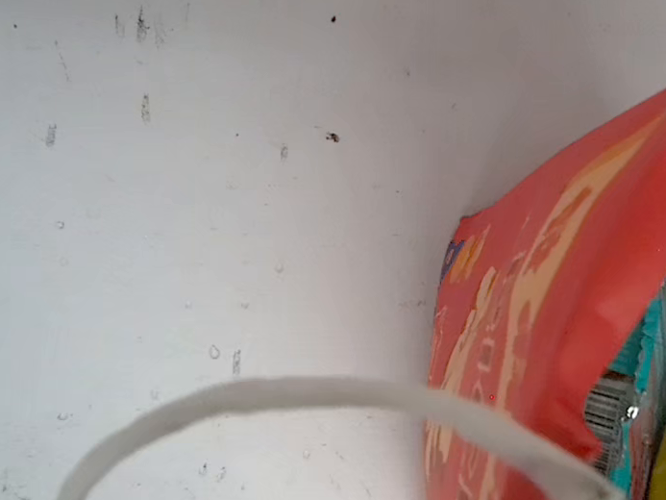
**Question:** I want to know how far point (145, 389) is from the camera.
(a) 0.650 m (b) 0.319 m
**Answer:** b

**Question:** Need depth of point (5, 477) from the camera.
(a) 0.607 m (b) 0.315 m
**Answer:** b

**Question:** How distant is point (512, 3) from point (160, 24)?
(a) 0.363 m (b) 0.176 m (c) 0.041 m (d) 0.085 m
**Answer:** b

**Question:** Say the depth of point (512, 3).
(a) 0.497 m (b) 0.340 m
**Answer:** b

